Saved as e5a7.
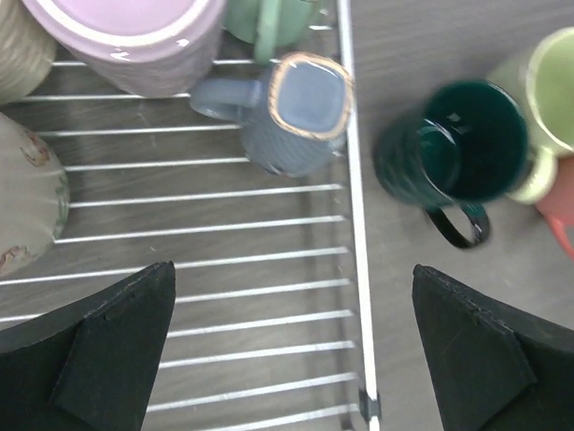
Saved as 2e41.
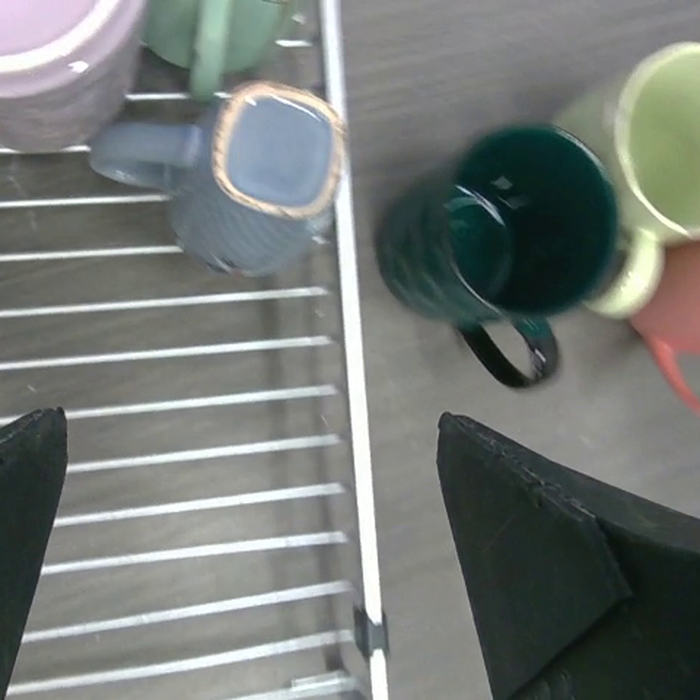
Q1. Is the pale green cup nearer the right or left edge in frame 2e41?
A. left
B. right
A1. B. right

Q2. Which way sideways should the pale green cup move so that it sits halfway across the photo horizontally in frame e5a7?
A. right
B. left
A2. B. left

